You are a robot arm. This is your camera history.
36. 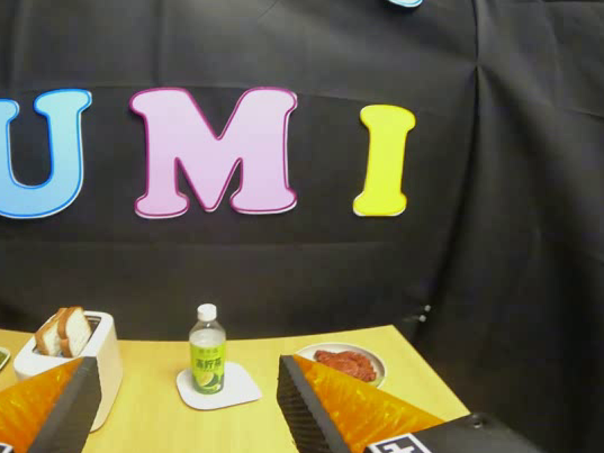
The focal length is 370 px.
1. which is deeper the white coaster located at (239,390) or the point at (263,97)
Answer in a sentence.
Comparing the point at (263,97) and the white coaster located at (239,390), the more distant object is the point at (263,97).
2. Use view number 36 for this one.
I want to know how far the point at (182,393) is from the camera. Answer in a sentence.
The camera is separated from the point at (182,393) by 22.7 inches.
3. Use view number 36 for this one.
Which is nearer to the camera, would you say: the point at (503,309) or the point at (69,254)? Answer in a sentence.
Comparing the point at (503,309) and the point at (69,254), the smaller distance from the camera belongs to the point at (69,254).
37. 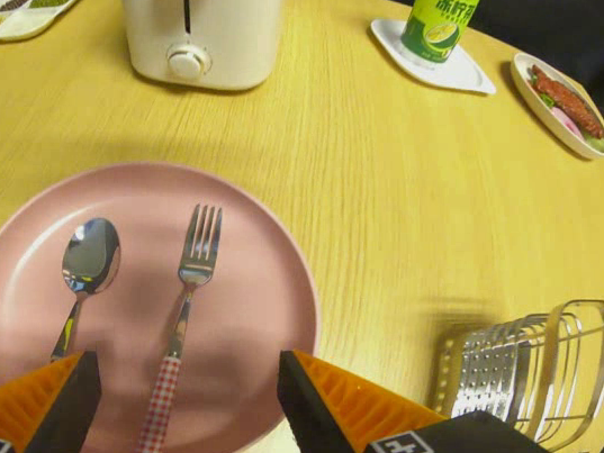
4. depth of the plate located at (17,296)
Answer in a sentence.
As far as I can tell, the plate located at (17,296) is 6.8 inches from the camera.
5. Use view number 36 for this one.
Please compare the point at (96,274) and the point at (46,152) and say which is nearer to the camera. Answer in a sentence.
Of the two, the point at (96,274) and the point at (46,152), the one nearest the camera is the point at (46,152).
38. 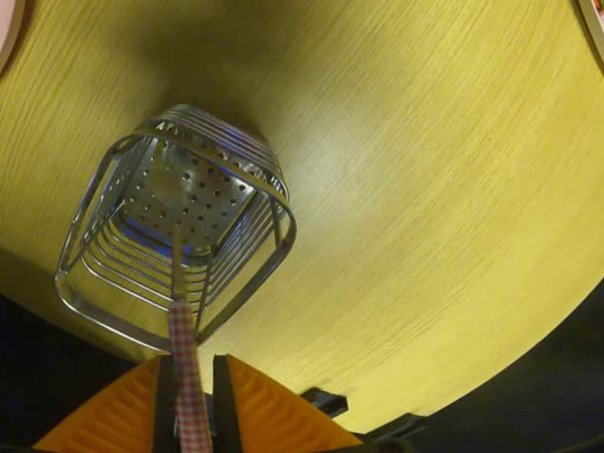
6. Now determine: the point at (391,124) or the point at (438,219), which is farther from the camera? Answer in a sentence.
Of the point at (391,124) and the point at (438,219), the one farther from the camera is the point at (438,219).
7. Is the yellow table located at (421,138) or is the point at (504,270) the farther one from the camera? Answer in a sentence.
Between the yellow table located at (421,138) and the point at (504,270), the one lying at greater depth is the point at (504,270).
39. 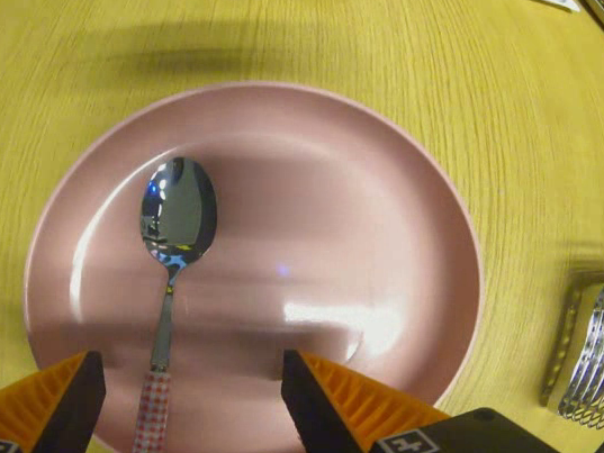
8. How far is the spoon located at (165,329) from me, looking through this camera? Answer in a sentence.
Along the camera's viewing axis, the spoon located at (165,329) is 6.0 inches out.
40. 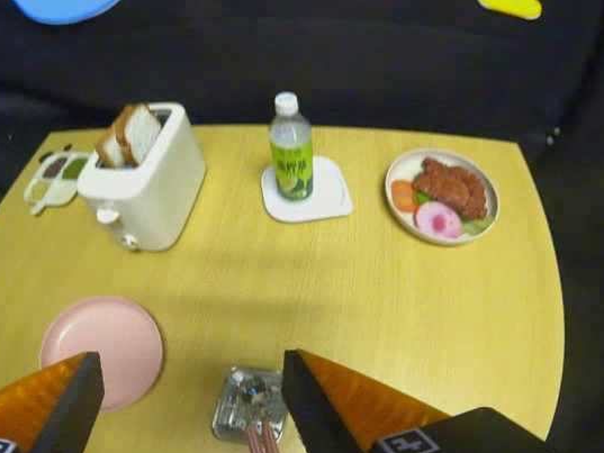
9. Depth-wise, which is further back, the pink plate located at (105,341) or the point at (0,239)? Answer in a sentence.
Checking the pink plate located at (105,341) against the point at (0,239), the farther from the camera turns out to be the point at (0,239).
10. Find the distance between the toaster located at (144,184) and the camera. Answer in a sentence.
The estimated depth of the toaster located at (144,184) from the camera is 17.6 inches.
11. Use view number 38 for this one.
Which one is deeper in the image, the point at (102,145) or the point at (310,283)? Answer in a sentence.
Between the point at (102,145) and the point at (310,283), the one that lies farther from the camera is the point at (310,283).
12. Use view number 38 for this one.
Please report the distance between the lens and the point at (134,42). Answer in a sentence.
The point at (134,42) has a depth from the camera of 6.6 inches.
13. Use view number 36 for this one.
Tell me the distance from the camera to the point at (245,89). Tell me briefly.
The camera depth at the point at (245,89) is 27.8 inches.
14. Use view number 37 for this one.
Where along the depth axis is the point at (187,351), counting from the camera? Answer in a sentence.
The image puts the point at (187,351) at a depth of 7.5 inches.
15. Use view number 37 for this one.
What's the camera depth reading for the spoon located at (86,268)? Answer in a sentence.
The spoon located at (86,268) lies at roughly 7.5 inches from the camera.
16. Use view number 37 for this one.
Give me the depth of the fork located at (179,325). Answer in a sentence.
The image puts the fork located at (179,325) at a depth of 7.5 inches.
